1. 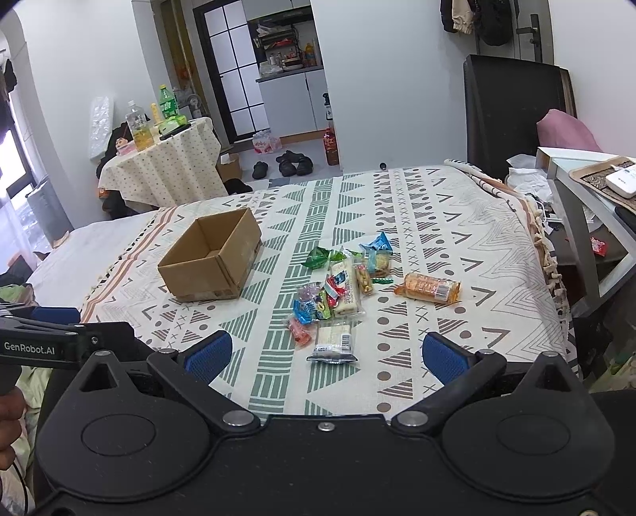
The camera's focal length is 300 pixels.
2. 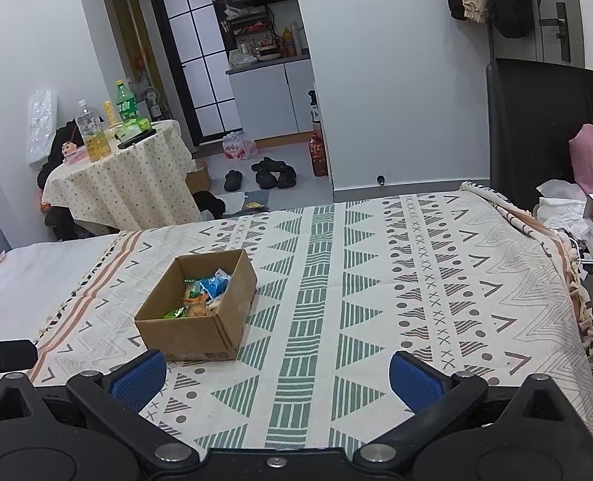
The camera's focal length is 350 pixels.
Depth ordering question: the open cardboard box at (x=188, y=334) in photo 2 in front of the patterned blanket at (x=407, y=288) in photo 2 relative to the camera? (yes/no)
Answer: Yes.
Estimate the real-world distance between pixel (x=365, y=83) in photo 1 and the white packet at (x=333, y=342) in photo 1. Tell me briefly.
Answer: Estimated: 158.1 centimeters.
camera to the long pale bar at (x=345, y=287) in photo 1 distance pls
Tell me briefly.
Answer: Close to 47.8 centimeters.
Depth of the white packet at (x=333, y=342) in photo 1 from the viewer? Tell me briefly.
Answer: Somewhere near 40.6 centimeters.
